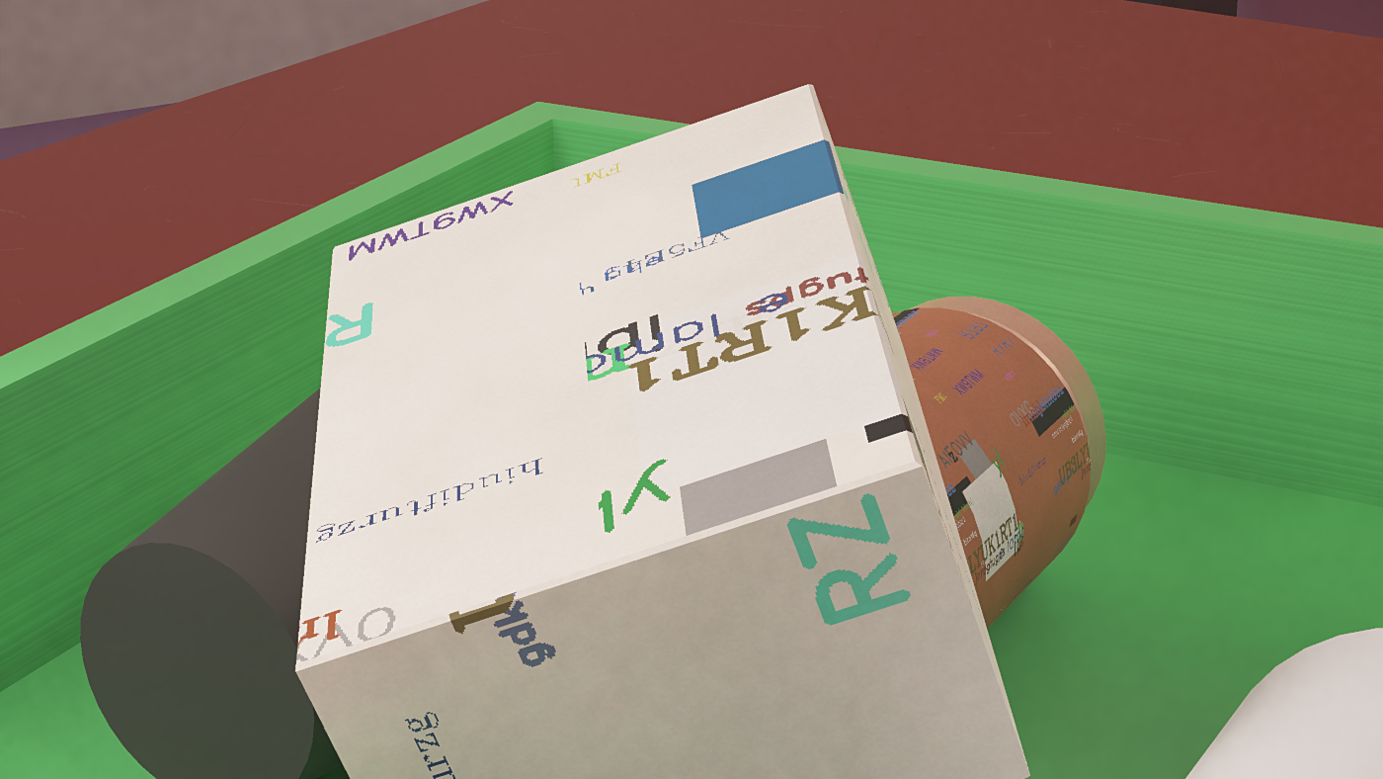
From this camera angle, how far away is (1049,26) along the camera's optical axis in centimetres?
119.8

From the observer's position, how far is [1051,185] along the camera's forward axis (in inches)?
29.42

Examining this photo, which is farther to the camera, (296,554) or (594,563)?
(296,554)

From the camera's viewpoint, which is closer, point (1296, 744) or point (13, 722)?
point (1296, 744)

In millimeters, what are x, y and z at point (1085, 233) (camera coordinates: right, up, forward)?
(106, 42, 738)

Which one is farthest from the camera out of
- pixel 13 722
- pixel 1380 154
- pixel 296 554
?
pixel 1380 154

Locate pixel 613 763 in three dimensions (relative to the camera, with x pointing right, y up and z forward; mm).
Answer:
(-12, -59, 432)

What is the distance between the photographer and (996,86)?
111.0cm

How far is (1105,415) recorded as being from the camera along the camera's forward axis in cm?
75.4

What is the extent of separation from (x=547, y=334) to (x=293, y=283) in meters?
0.24

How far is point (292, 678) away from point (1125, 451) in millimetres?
296

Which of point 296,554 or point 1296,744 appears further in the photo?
point 296,554

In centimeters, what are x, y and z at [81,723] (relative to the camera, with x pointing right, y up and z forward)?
(-13.8, -7.6, 62.1)

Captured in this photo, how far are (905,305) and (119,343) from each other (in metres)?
0.23

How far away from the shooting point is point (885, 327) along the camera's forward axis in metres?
0.47

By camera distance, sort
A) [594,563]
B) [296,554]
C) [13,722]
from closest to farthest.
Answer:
1. [594,563]
2. [296,554]
3. [13,722]

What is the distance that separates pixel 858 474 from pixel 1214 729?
0.761 ft

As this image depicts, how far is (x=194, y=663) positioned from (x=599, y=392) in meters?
0.14

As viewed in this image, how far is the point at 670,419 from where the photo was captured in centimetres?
44.3

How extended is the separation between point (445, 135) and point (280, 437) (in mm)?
484

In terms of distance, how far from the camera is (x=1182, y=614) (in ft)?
2.19

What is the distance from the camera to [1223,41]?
1.17m

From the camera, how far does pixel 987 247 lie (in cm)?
75.4
